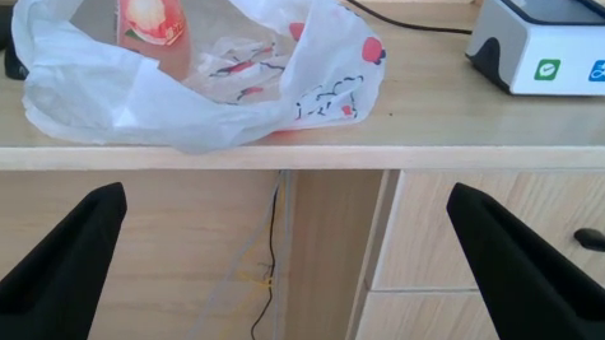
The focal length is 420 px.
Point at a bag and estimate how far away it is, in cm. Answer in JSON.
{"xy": [301, 94], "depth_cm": 30.0}
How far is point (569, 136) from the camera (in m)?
0.305
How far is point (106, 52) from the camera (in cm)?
20.2
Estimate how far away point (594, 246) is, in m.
0.344
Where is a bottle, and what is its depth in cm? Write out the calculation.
Pixel: (153, 32)
Edges: (118, 30), (187, 26)
Size in pixels = √((187 - 118)² + (30 - 26)²) = 69 px
Physical size ≈ 5.9 cm
Distance from the camera = focal length × physical size / size in pixels = 420 × 5.9 / 69 = 35.9 cm
